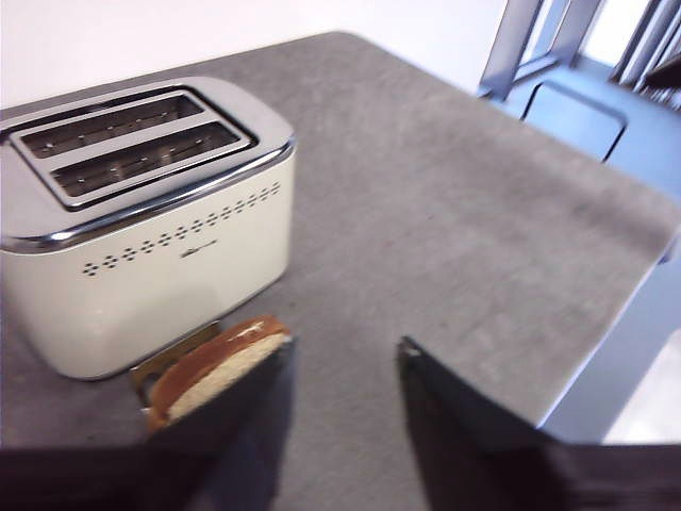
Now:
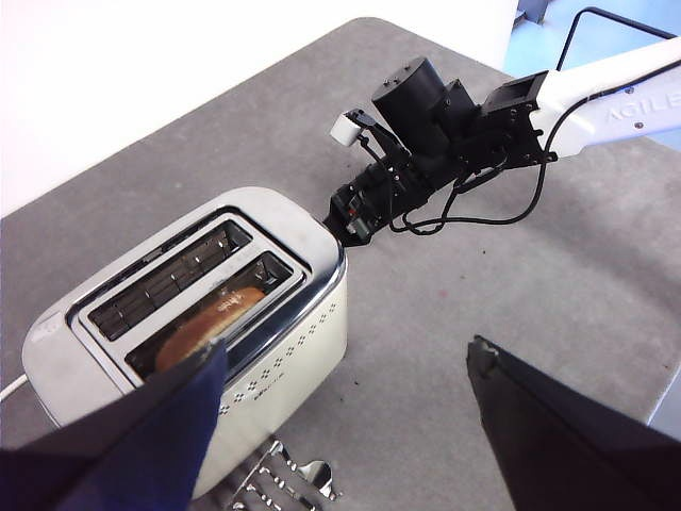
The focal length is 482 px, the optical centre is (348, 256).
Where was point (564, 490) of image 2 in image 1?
on the gripper
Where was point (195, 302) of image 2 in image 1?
[134, 145]
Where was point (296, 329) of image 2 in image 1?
[233, 186]
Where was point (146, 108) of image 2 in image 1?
[119, 53]
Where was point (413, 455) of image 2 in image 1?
[339, 371]
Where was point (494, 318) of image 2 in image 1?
[435, 269]
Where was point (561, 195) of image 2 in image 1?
[508, 183]
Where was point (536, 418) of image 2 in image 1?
on the gripper
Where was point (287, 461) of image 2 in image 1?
hidden
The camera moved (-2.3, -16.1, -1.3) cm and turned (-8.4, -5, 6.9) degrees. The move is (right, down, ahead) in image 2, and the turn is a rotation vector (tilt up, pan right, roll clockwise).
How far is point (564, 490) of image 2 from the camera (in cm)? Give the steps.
Match in image 1: it moves with the camera, so can't triangulate
Depth ≈ 8.7 cm
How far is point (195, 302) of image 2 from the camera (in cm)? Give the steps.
Match in image 1: (134, 145)
Lens distortion: small
With the camera's turn undone = (134, 145) rotated by (8.4, 5, -6.9) degrees = (159, 98)
Parallax in y = 98 − 302 = -204 px
Pixels from centre = 98 − 256 = -158 px
Depth = (focal length × move down − pixels from centre × move ahead) ÷ parallax = (482 × (-16.1) − (-158) × (-1.3)) ÷ (-204) = (-7760.2 − 205.4) ÷ (-204) = -7965.6 ÷ (-204) = 39.0 cm
